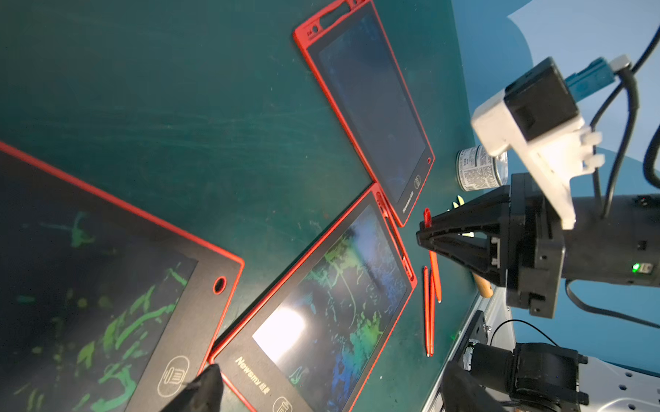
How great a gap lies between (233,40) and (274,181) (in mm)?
94

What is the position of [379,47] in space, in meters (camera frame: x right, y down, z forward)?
(0.058, -0.171, 0.301)

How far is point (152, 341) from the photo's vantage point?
0.130 m

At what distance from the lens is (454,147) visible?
438mm

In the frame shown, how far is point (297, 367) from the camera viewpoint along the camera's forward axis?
0.188 metres

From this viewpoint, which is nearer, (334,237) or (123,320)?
(123,320)

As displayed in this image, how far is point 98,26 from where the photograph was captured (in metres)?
0.133

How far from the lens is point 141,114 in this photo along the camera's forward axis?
0.140 m

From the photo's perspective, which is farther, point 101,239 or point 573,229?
point 573,229

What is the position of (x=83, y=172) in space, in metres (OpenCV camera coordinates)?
(-0.119, -0.015, 0.122)

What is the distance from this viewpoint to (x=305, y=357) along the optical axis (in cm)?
19.4

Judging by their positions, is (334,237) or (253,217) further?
(334,237)

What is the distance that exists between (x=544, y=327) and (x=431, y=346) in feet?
1.631

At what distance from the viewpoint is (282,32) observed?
209mm

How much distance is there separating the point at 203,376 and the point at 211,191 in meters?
0.106

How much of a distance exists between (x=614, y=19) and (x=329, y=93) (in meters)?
0.499

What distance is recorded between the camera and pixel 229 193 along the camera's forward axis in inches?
6.60
